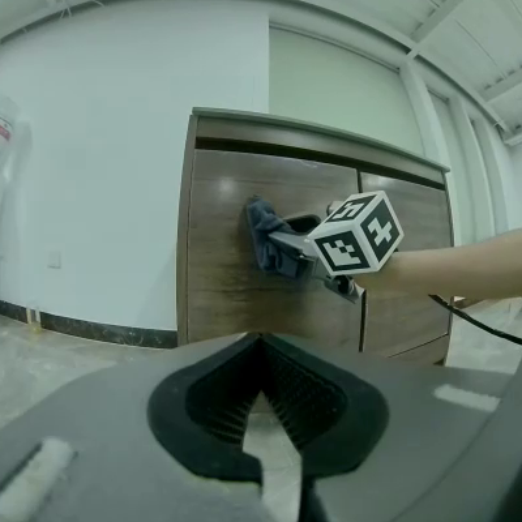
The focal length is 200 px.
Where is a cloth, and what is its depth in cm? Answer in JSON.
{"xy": [281, 260], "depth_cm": 33.6}
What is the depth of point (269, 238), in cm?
33.9
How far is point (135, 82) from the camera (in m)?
0.845
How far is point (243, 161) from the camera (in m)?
0.366
